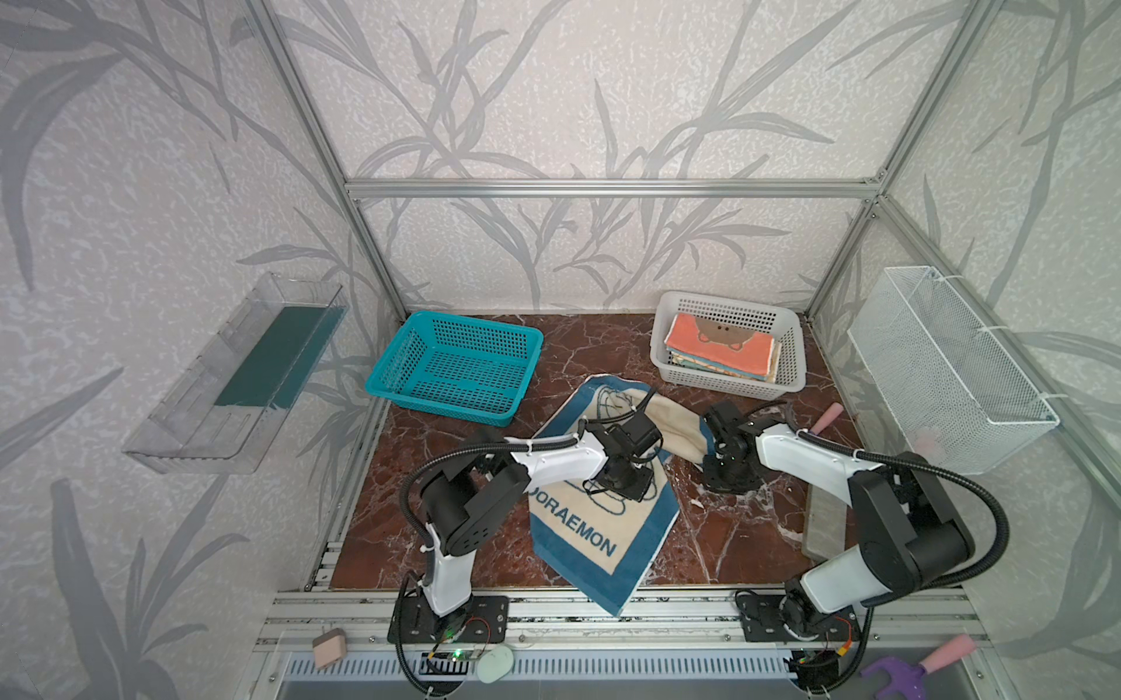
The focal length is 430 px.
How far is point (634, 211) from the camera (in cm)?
105.0
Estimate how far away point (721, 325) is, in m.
1.147
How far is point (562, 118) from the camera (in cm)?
87.8
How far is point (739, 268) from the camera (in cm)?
118.6
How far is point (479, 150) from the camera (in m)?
0.927
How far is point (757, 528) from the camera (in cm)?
86.2
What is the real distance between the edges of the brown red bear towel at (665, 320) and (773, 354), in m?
0.280
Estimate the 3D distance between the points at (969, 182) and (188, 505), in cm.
138.5
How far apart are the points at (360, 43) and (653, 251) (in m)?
0.750
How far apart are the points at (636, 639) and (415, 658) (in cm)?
37.7
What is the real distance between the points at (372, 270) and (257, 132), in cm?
40.9
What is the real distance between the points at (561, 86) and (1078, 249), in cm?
86.0
